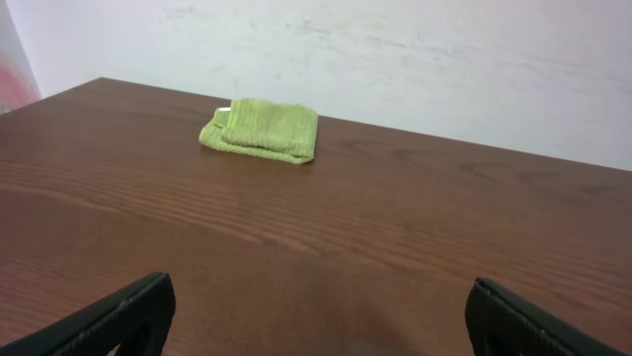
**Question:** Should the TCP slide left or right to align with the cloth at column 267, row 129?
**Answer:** left

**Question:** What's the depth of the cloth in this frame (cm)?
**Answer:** 48.2 cm

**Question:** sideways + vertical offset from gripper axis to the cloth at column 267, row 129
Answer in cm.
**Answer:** left by 7.8 cm, down by 7.4 cm

